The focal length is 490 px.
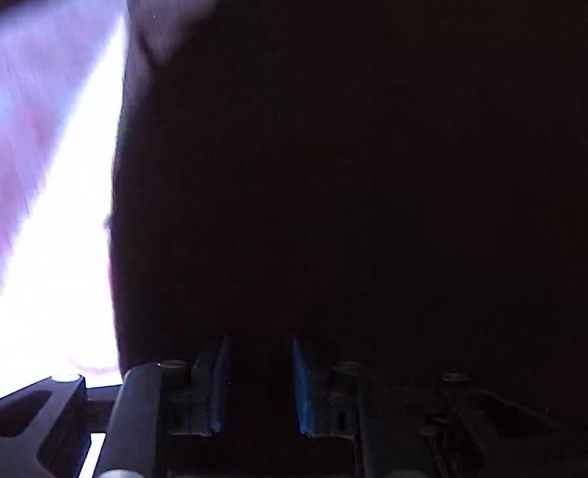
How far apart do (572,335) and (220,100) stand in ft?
0.64

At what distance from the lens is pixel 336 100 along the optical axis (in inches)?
9.22

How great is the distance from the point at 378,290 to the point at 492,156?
0.10 m

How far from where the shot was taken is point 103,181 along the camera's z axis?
20.2cm

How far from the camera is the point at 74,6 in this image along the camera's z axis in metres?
0.26

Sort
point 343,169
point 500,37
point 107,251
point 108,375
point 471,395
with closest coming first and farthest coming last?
1. point 471,395
2. point 108,375
3. point 107,251
4. point 343,169
5. point 500,37

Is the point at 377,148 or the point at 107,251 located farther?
the point at 377,148

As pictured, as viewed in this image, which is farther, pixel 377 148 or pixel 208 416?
pixel 377 148

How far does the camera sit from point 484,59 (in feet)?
0.88

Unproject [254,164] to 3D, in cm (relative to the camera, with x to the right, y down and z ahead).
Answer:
(-1.7, -3.3, 21.1)

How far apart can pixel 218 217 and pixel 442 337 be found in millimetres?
101

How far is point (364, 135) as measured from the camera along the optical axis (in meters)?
0.23

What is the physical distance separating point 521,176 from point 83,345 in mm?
215

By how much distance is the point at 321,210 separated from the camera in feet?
0.67

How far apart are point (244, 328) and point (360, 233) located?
6.3cm

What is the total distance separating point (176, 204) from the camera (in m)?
0.20

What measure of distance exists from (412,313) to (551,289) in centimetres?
7.2

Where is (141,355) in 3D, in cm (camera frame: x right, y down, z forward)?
(-5.5, 4.3, 16.8)

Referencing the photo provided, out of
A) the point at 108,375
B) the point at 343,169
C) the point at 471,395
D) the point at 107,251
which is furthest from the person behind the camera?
the point at 343,169

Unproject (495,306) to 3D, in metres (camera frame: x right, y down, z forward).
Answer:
(0.084, 0.028, 0.190)

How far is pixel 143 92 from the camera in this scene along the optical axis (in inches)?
8.90

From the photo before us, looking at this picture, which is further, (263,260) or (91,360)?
(263,260)

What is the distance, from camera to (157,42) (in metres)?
0.24
